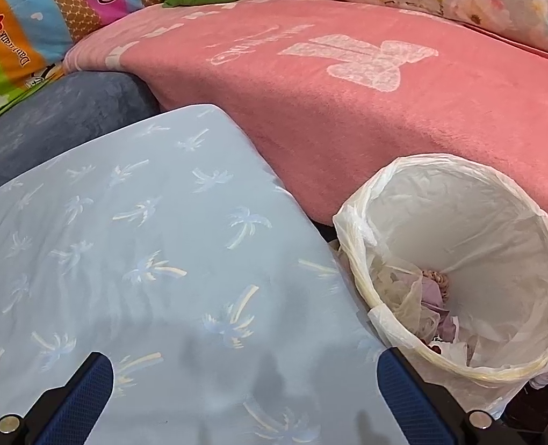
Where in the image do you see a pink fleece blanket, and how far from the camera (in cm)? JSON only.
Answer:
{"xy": [426, 111], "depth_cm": 36.5}

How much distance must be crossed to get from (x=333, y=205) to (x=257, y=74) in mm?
232

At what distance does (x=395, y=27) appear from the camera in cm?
63.5

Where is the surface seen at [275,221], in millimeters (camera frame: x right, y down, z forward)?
(2, -1, 304)

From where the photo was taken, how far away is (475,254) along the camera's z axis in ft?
1.229

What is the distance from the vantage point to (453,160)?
13.00 inches

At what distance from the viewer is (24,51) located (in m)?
0.685

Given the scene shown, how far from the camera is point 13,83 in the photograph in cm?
71.0

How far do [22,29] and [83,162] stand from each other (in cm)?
70.9

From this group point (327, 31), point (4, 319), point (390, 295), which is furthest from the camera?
point (327, 31)

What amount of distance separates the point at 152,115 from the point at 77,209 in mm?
517

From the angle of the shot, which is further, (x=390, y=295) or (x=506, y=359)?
(x=390, y=295)

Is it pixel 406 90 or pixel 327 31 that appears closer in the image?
pixel 406 90

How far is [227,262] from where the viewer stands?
0.903 feet

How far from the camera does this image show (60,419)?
55 mm

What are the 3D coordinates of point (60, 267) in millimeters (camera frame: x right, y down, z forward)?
(-216, 41, 284)

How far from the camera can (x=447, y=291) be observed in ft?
1.403

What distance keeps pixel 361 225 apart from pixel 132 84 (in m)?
0.693
